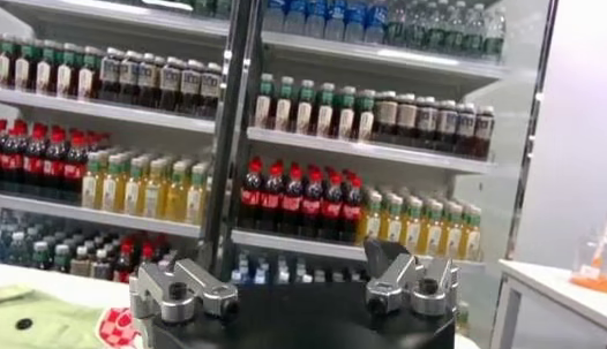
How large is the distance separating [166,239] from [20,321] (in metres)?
1.141

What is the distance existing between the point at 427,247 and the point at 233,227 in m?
0.671

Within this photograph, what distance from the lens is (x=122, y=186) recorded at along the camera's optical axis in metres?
1.289

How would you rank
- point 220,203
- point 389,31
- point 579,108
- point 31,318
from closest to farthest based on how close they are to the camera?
point 31,318, point 220,203, point 389,31, point 579,108

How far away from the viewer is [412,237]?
1351mm

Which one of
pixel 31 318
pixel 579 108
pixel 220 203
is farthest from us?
pixel 579 108

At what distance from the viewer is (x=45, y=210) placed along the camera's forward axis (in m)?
1.226

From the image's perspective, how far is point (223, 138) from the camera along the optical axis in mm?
1189

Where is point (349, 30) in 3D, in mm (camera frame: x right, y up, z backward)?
(162, 518, -1374)

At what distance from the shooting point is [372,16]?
53.68 inches

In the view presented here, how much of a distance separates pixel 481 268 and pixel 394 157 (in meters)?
0.486

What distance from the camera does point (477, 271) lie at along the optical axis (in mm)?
1358

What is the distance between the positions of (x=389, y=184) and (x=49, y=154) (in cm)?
130.7

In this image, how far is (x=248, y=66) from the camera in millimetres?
1180

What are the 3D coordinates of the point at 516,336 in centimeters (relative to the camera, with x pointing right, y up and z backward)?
(113.0, -86.5, -210.8)

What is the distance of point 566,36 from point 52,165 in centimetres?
235.6

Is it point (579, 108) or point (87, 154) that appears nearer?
point (87, 154)

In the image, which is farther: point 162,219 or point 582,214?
point 582,214

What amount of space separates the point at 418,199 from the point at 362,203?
0.194 metres

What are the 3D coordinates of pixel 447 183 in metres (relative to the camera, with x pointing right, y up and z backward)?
(0.620, -0.039, -1.695)

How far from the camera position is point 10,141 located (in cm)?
124.5

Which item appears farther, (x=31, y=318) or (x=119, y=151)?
(x=119, y=151)

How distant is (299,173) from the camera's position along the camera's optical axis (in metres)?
1.340
